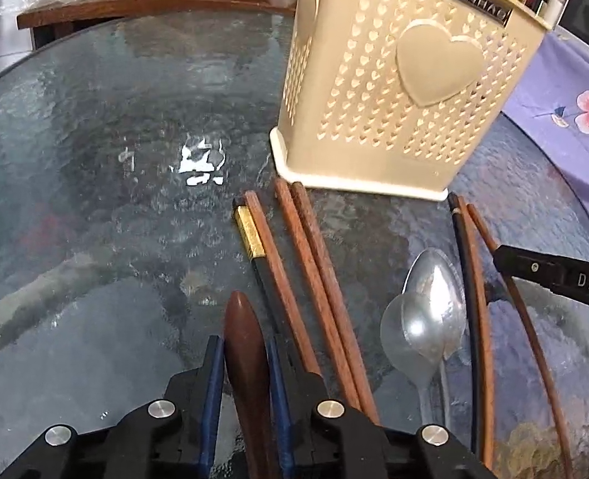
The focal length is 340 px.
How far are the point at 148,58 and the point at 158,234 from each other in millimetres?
252

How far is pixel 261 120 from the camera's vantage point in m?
0.26

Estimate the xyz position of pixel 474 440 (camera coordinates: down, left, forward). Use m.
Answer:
(0.095, -0.092, 0.129)

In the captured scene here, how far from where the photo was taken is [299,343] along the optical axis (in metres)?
0.14

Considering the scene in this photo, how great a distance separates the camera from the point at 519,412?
0.15 meters

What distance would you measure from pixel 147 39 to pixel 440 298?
41.9cm

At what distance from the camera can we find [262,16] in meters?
0.50

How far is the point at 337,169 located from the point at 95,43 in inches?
13.91

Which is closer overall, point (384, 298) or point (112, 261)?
point (112, 261)

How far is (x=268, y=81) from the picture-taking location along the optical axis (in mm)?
308

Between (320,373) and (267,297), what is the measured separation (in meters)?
0.04

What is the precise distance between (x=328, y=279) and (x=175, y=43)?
1.147 ft

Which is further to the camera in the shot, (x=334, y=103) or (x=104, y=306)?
(x=334, y=103)

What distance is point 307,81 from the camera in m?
0.16

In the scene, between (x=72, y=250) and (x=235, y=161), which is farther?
(x=235, y=161)

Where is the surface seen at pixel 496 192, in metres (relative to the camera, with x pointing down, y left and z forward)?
(-0.046, -0.196, 0.287)

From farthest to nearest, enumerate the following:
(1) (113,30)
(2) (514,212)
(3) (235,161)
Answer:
1. (1) (113,30)
2. (2) (514,212)
3. (3) (235,161)

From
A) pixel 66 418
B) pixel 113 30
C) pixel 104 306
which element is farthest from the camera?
pixel 113 30

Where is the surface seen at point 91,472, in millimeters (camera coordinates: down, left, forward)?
(55, 46, 56)

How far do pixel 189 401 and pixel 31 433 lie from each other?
0.08m

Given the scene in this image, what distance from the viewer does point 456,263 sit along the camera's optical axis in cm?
20.5

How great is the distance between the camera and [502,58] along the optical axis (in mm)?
148

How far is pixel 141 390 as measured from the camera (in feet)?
0.38
